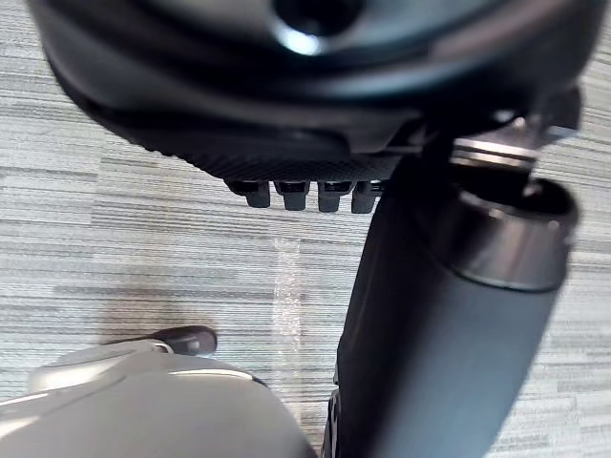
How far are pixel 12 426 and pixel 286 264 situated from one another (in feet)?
1.522

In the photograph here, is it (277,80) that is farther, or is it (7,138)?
(7,138)

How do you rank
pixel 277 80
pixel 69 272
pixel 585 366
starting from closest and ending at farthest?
pixel 277 80
pixel 69 272
pixel 585 366

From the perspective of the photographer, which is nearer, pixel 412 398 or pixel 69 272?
pixel 412 398

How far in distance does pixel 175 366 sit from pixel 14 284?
1.618ft

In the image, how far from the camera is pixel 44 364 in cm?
45.8

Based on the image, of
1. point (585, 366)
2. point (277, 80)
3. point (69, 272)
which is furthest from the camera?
point (585, 366)

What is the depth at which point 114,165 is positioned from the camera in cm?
51.1

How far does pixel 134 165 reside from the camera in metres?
0.518

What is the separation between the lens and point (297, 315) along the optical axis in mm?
540

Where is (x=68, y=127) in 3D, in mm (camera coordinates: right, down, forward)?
(-446, -211, 505)

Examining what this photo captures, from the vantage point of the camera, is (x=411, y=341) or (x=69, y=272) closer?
(x=411, y=341)

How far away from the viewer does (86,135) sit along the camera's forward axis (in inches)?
20.05

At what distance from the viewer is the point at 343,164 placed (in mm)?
64

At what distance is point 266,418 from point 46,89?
0.702m

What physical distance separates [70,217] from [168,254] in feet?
0.567

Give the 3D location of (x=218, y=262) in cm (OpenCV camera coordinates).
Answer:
(-18.3, 3.3, 52.5)

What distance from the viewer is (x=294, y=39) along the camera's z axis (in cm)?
4.1

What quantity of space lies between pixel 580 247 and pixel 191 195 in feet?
3.037

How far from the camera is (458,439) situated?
1.90 inches

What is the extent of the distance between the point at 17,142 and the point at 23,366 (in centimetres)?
38.1

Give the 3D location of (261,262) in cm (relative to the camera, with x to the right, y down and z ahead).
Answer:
(-10.7, 3.4, 54.1)

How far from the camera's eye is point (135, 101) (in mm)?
50
